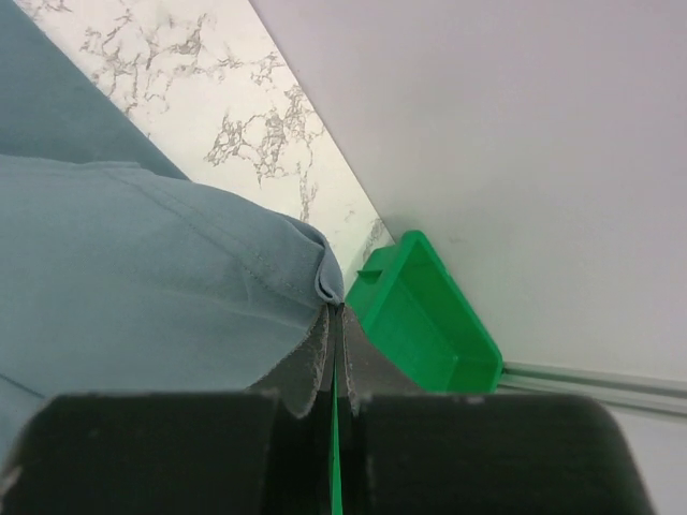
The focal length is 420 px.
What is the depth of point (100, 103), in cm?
29.3
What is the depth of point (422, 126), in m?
0.38
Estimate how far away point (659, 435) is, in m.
0.41
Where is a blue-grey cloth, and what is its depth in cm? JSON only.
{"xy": [56, 117], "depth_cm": 27.4}
